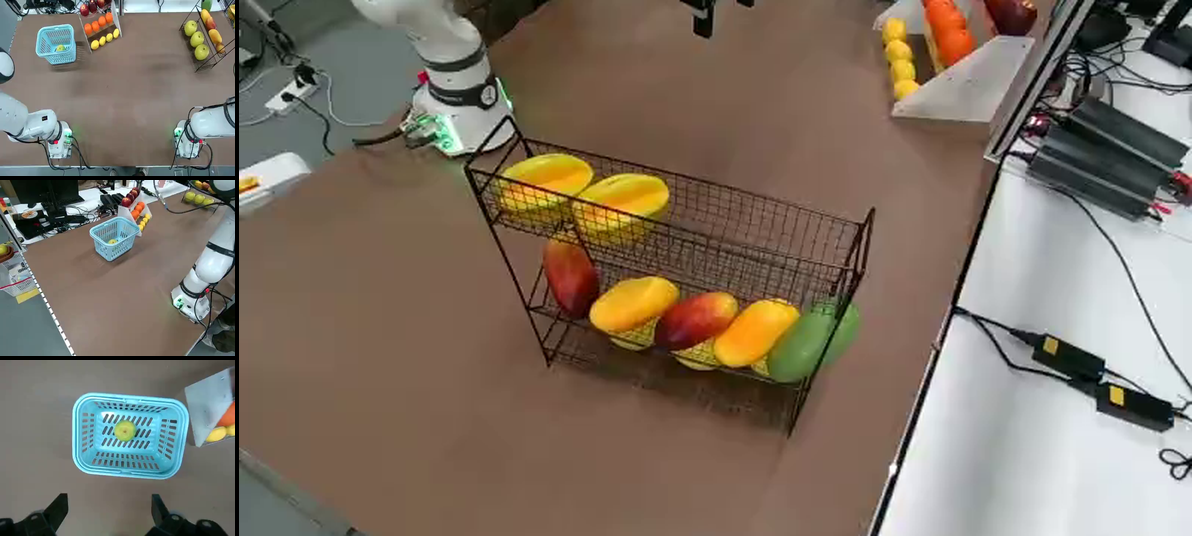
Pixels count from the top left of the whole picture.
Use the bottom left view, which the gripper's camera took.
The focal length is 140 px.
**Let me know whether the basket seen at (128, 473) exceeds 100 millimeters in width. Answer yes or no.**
yes

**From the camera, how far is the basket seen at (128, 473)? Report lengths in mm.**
433 millimeters from the camera.

